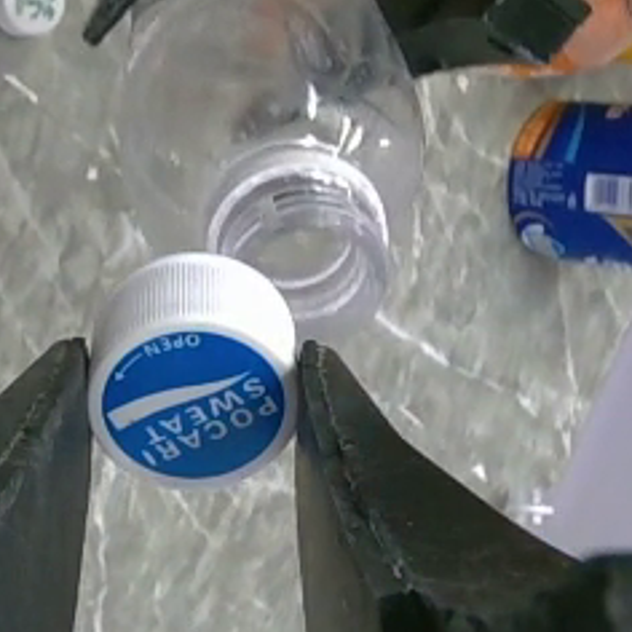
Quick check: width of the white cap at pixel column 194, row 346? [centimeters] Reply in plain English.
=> For the white cap at pixel column 194, row 346, the width is 2.5 centimetres.
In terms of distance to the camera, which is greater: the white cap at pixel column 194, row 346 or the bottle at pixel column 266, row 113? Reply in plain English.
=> Between the white cap at pixel column 194, row 346 and the bottle at pixel column 266, row 113, the more distant from the lens is the bottle.
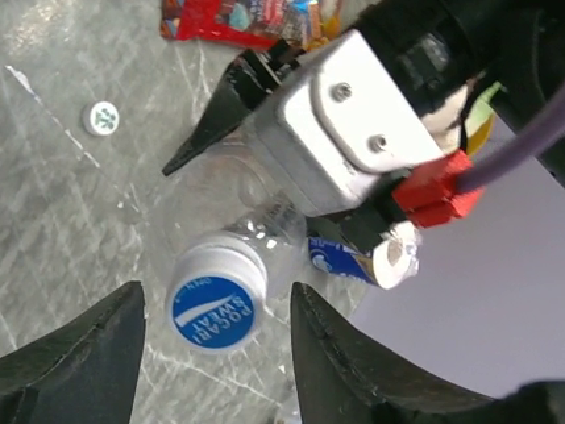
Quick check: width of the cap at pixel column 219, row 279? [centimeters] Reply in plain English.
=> For the cap at pixel column 219, row 279, the width is 2.8 centimetres.
